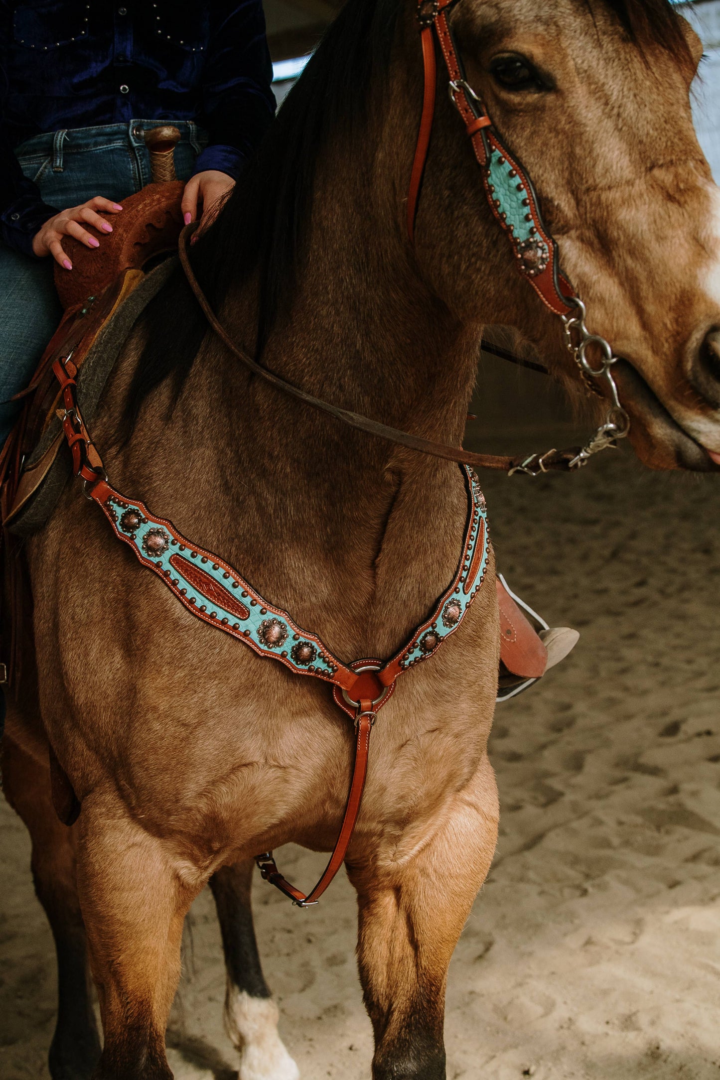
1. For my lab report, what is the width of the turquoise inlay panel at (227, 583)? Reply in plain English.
For the turquoise inlay panel at (227, 583), the width is 0.06 m.
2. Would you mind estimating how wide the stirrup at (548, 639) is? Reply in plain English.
For the stirrup at (548, 639), the width is 0.14 m.
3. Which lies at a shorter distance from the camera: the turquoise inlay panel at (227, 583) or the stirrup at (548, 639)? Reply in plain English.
When the turquoise inlay panel at (227, 583) and the stirrup at (548, 639) are compared by distance to the camera, the closer is the turquoise inlay panel.
